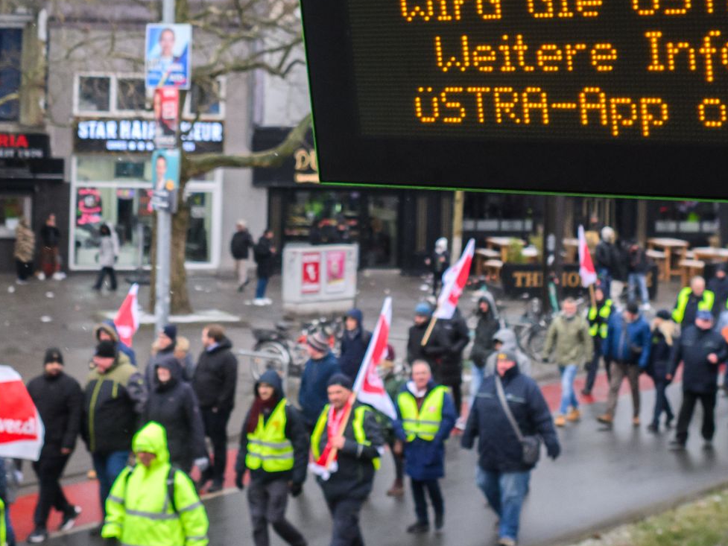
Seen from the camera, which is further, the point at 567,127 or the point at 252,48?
the point at 252,48

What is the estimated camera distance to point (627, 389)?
73.9 ft

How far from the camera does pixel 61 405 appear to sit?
13.2 m

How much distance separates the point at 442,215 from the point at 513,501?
29527mm

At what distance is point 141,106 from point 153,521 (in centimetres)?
2676

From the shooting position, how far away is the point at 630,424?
63.6ft

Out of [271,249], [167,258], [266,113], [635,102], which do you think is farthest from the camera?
[266,113]

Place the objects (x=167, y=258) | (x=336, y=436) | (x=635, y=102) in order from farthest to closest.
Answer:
(x=167, y=258) → (x=336, y=436) → (x=635, y=102)

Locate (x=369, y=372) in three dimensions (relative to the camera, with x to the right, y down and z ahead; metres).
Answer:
(0.05, 0.85, 13.10)

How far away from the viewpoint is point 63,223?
3704 cm

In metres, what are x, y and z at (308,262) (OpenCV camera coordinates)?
(-0.89, -0.17, 24.44)

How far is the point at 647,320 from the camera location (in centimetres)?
1945

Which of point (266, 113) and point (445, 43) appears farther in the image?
point (266, 113)

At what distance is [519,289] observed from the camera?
92.5 ft

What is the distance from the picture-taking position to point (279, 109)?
4092cm

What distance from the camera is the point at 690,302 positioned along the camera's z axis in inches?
768

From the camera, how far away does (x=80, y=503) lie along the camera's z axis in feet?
48.5

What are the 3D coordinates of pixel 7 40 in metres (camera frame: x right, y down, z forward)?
(-8.23, -5.38, 35.89)

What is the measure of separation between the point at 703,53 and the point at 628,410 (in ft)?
52.6

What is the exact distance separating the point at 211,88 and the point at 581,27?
75.5 ft

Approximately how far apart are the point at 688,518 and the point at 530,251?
2207 cm

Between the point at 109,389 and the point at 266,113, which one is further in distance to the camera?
the point at 266,113

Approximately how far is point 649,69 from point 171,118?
1608 cm
